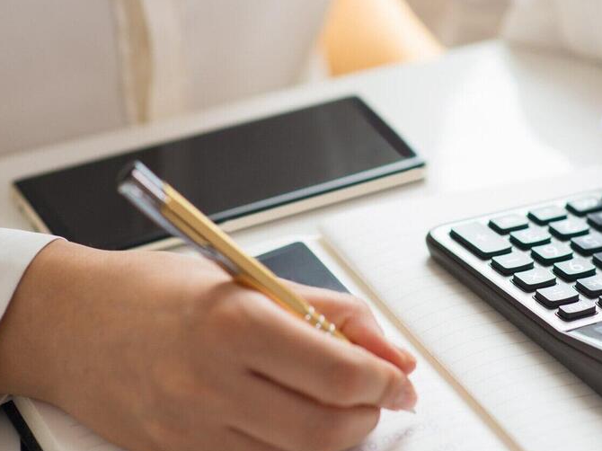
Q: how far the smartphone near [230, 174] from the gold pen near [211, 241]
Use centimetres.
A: About 18.7 cm
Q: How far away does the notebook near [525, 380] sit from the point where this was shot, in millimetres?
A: About 501 mm
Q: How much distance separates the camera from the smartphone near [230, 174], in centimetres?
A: About 63.3 cm
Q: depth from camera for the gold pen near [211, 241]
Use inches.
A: About 17.6 in
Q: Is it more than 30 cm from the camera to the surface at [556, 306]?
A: Yes
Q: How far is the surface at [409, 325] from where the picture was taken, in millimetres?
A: About 535 mm
